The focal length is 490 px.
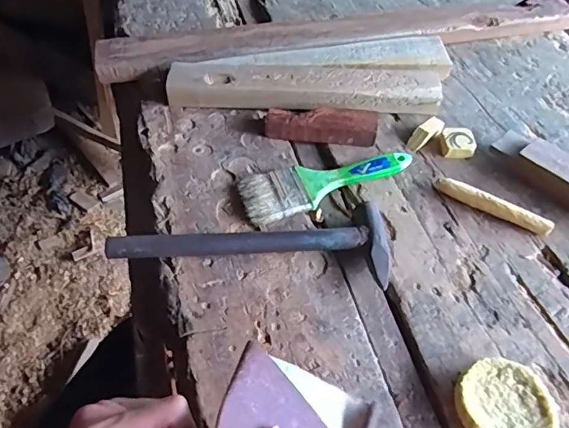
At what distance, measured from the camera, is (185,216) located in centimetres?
51.0

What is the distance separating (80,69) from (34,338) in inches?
31.03

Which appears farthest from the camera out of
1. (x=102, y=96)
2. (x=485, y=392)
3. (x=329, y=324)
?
(x=102, y=96)

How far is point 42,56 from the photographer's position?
1.478 m

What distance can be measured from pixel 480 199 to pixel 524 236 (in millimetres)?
58

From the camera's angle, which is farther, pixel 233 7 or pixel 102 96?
pixel 102 96

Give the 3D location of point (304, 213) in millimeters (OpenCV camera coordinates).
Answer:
(21, 0, 519)

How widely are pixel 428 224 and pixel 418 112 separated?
172 millimetres

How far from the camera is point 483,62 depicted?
693 mm

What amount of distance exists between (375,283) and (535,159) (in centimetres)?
23.6

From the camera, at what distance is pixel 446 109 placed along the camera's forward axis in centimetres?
62.8

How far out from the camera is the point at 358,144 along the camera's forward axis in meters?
0.578

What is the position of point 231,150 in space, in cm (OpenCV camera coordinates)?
(-6.2, -7.4, 57.7)

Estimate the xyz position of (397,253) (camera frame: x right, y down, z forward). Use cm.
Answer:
(11.4, 4.0, 49.4)

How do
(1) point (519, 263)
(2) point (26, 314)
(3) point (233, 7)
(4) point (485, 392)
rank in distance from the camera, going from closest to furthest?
(4) point (485, 392) < (1) point (519, 263) < (3) point (233, 7) < (2) point (26, 314)

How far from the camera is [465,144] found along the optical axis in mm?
568

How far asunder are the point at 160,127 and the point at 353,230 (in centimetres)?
27.6

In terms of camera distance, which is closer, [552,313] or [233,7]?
[552,313]

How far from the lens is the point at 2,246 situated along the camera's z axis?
130.1 cm

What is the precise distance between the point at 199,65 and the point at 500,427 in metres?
0.515

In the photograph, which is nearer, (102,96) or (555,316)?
(555,316)

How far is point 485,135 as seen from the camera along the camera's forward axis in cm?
59.9

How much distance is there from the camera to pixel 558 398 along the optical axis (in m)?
0.409
